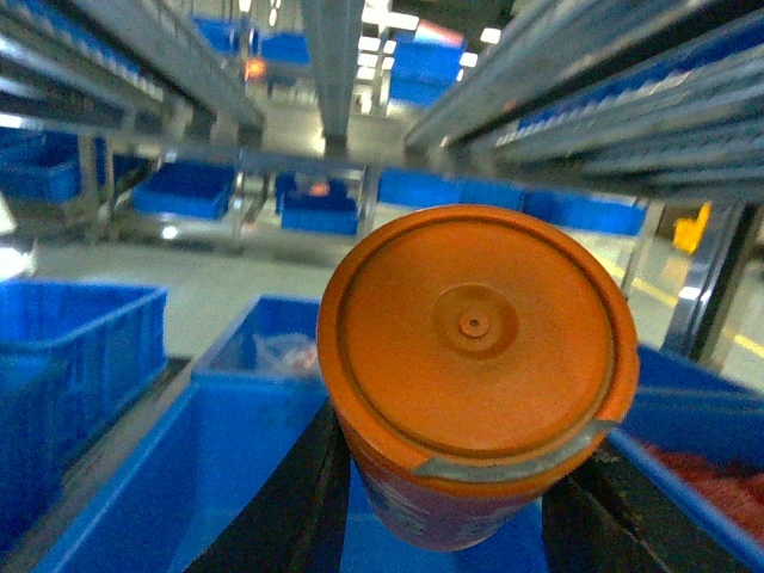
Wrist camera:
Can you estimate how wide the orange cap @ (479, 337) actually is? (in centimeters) 4.3
